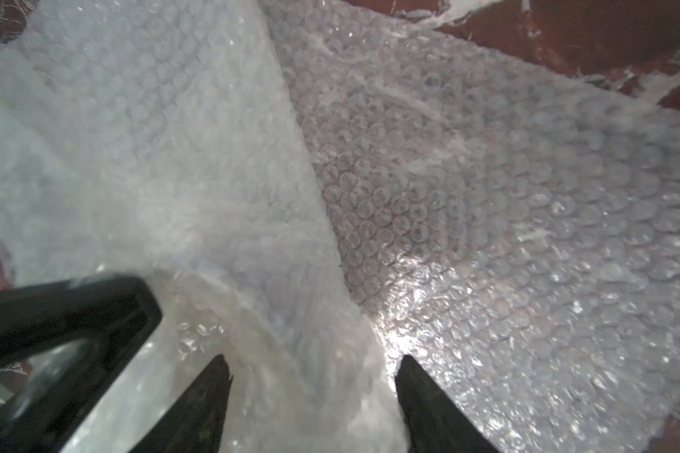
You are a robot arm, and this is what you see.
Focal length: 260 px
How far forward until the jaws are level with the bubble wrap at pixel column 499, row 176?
6.2 cm

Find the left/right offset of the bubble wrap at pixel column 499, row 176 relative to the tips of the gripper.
9.4 cm right

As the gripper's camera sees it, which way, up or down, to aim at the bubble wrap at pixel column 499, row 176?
up

